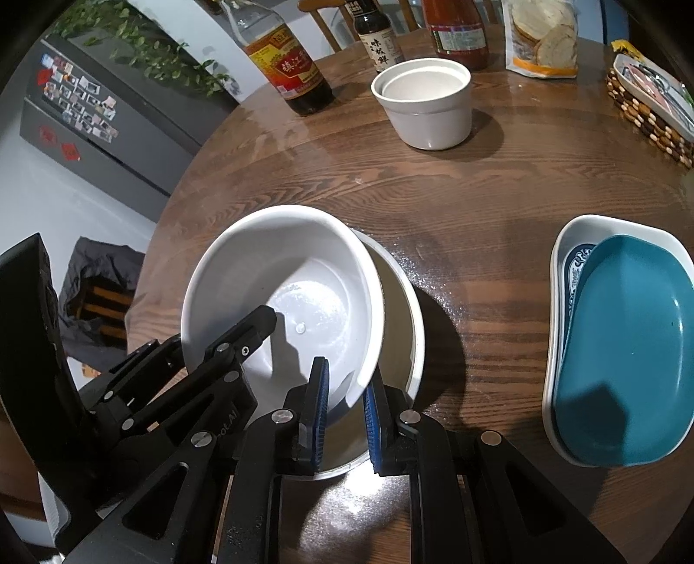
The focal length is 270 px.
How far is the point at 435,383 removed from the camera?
0.149m

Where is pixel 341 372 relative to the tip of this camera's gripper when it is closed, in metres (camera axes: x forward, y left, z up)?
(0.012, 0.003, -0.005)

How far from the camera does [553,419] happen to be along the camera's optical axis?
0.093 m

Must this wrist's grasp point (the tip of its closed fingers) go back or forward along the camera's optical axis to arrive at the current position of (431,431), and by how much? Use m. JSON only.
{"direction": "back", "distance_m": 0.059}

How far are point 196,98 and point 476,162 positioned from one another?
132.5 centimetres

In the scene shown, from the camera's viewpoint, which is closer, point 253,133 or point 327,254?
point 327,254

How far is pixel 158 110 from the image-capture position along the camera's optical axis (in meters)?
0.705

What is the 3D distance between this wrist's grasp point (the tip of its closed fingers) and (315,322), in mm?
40

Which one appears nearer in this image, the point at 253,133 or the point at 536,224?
the point at 536,224

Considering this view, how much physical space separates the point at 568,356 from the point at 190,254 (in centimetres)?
40.2

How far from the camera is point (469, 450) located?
6.6cm

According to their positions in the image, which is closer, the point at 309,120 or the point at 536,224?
the point at 536,224

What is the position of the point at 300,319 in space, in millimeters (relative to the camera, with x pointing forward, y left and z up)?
(162, 27, -14)

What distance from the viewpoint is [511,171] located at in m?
0.166

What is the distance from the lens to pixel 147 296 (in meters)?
0.349

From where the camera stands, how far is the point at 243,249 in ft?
0.480

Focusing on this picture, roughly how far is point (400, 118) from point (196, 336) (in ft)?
0.702

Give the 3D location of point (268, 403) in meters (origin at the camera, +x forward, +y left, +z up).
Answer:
(0.147, 0.046, -0.064)

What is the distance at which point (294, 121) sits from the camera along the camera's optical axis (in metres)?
0.318

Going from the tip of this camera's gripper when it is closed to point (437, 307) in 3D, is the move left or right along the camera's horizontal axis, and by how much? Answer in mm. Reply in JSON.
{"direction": "right", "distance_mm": 58}

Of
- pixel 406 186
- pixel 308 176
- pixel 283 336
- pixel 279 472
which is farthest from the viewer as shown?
pixel 308 176

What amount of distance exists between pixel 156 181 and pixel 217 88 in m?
0.575

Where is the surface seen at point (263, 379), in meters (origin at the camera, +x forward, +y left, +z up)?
(0.158, 0.052, -0.052)

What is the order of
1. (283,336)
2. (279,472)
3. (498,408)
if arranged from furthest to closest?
(283,336), (498,408), (279,472)

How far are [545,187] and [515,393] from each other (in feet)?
0.500

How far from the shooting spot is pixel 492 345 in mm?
141

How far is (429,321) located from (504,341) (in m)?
0.050
